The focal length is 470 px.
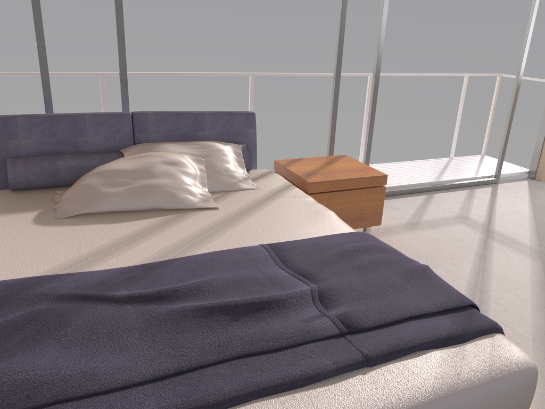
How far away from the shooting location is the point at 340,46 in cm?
384

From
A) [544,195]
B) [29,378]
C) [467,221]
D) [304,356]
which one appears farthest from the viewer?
[544,195]

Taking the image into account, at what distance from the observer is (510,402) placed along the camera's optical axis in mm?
1437

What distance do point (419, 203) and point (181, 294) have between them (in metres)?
3.31

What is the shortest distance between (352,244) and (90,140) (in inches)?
69.0

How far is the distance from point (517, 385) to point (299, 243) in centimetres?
102

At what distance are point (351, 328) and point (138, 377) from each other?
68cm

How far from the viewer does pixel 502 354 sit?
1.50 meters

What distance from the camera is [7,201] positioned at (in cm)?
253

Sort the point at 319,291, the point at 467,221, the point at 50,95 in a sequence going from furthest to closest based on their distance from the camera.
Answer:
1. the point at 467,221
2. the point at 50,95
3. the point at 319,291

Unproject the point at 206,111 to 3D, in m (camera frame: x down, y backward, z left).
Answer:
(-0.63, -3.18, 0.44)

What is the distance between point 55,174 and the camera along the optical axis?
2.68 m

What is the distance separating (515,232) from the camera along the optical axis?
3895 mm

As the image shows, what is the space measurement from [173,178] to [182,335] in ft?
4.17

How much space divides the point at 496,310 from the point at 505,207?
1986mm

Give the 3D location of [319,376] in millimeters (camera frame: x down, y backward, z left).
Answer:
(487, -1336, -132)

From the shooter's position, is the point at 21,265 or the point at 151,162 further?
the point at 151,162

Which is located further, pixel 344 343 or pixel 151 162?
pixel 151 162

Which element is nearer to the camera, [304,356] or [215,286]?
[304,356]

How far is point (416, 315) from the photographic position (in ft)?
5.37

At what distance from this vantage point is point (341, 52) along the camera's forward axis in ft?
12.7

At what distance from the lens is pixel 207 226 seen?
2333 mm

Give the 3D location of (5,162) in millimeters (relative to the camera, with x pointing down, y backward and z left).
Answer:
(-242, -2730, 1544)
